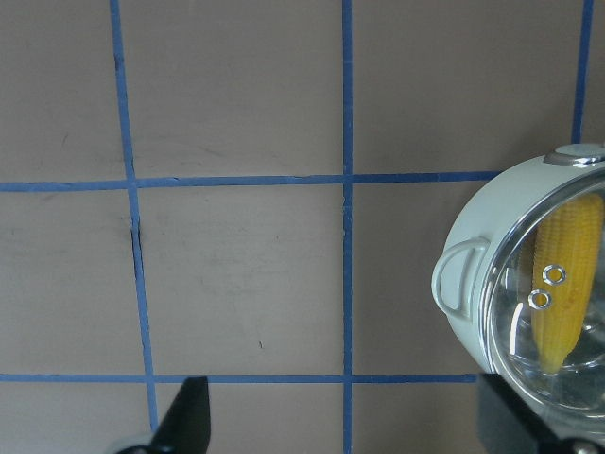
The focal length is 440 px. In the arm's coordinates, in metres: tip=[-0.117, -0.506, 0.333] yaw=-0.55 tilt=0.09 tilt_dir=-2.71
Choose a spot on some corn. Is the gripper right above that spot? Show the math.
Corn: at (568, 238)
Where the gripper would land: (330, 226)
Offset right in the image ≈ 0.211 m
Offset up in the image ≈ 0.005 m (measured in the arm's xy plane; from this camera angle, the point appears below the landing spot)
Image right, in the arm's axes = (cos(yaw), sin(yaw)) = (cos(-0.55), sin(-0.55)) = (0.853, -0.523)
Image up, in the arm's axes = (-sin(yaw), cos(yaw)) = (0.523, 0.853)
Move = offset right × image right + offset up × image up = 0.211 × (0.853, -0.523) + 0.005 × (0.523, 0.853) = (0.183, -0.106) m
Goal = tip + move = (-0.117, -0.506) + (0.183, -0.106) = (0.066, -0.612) m
Length of the move = √(0.183² + (-0.106)²) = 0.211 m
Lined up (within 0.02 m)? 0.211 ≥ 0.02, so no
